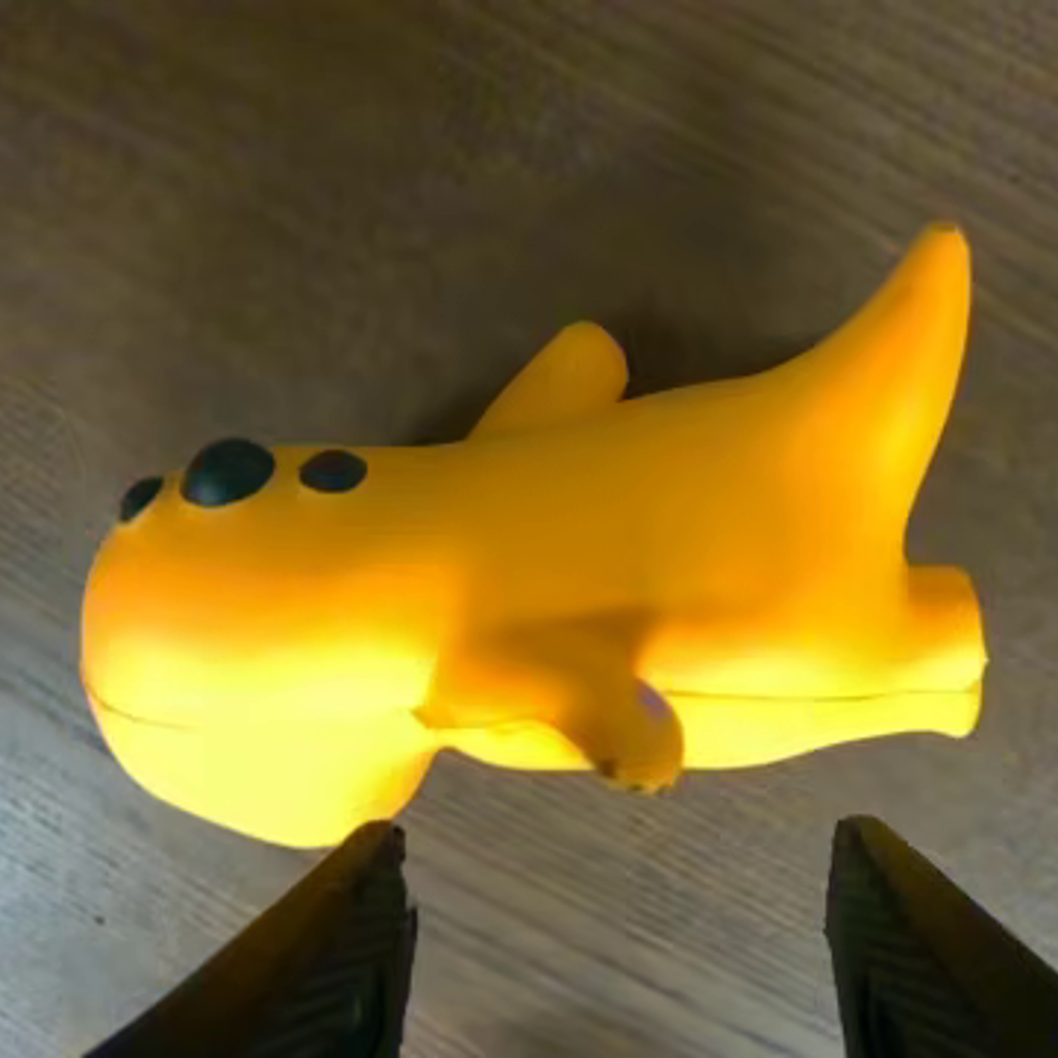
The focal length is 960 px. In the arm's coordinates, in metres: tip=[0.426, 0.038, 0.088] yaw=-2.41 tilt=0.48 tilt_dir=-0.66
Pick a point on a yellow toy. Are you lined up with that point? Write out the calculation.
Yellow toy: pixel (603, 589)
Spot straight below the gripper: (645, 788)
Offset right in the image ≈ -0.006 m
Offset up in the image ≈ 0.026 m
Image right, in the arm's axes = (cos(yaw), sin(yaw)) = (cos(-2.41), sin(-2.41)) = (-0.744, -0.668)
Image up, in the arm's axes = (-sin(yaw), cos(yaw)) = (0.668, -0.744)
Move = offset right * image right + offset up * image up = -0.006 * (-0.744, -0.668) + 0.026 * (0.668, -0.744) = (0.022, -0.015) m
New position = tip + move = (0.426, 0.038) + (0.022, -0.015) = (0.448, 0.023) m
Distance to move = sqrt(0.022^2 + (-0.015)^2) = 0.027 m
Lined up (within 0.02 m)? 0.027 >= 0.02, so no
